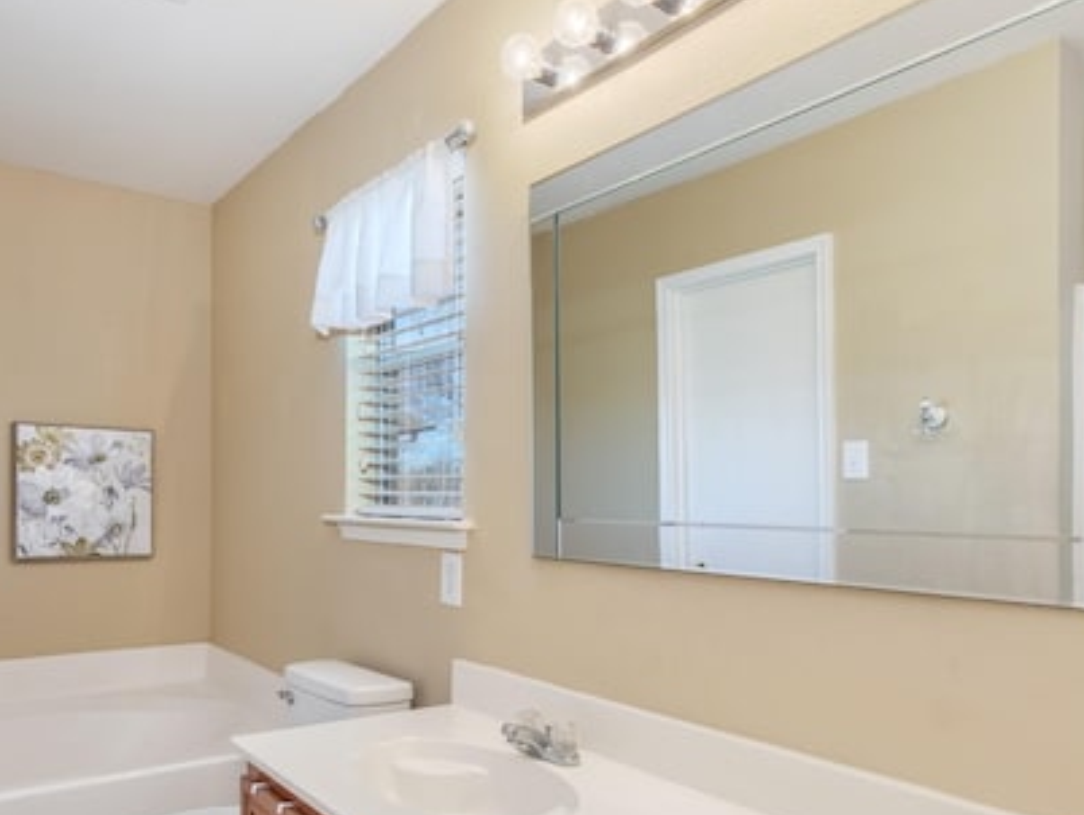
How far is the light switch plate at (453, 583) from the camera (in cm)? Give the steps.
Edge pixels: (452, 551), (451, 607)
True span ≈ 13.3 cm
Span in pixels = √((452 - 451)² + (607 - 551)²) = 56 px
Focal length ≈ 840 px
Depth = focal length × true span / span in pixels = 840 × 13.3 / 56 = 199.5 cm
